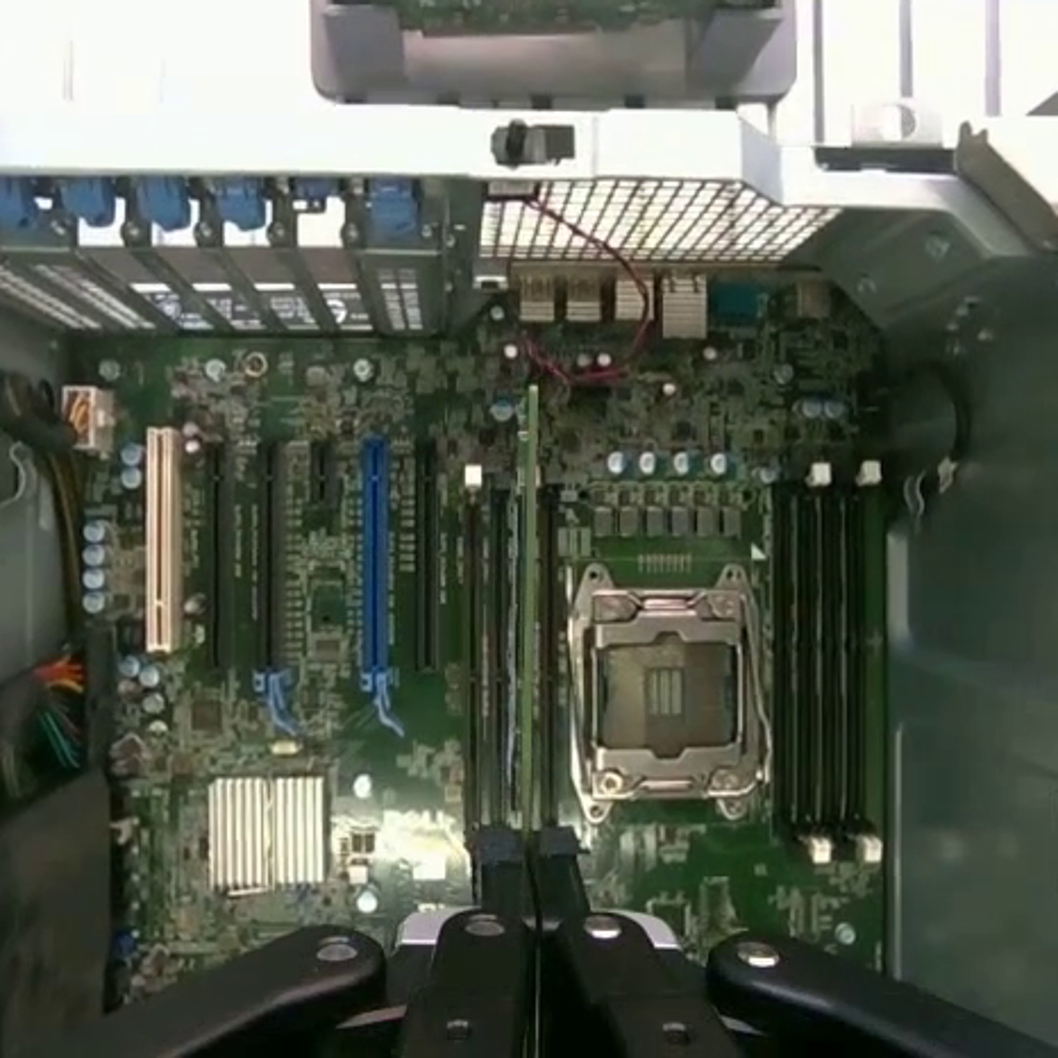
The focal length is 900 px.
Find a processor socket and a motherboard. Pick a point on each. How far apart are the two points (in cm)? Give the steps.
Processor socket: pixel (670, 727), depth ≈ 35.9 cm
Motherboard: pixel (439, 586), depth ≈ 35.8 cm
Offset across the image ≈ 10.9 cm
Depth offset = 35.9 - 35.8 = 0.1 cm
Straight-line distance = √(offset across the image² + depth offset²) = √(10.9² + 0.1²) = 10.9 cm
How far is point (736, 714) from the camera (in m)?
0.359
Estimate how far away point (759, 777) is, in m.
0.357
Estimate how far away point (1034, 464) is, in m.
0.268
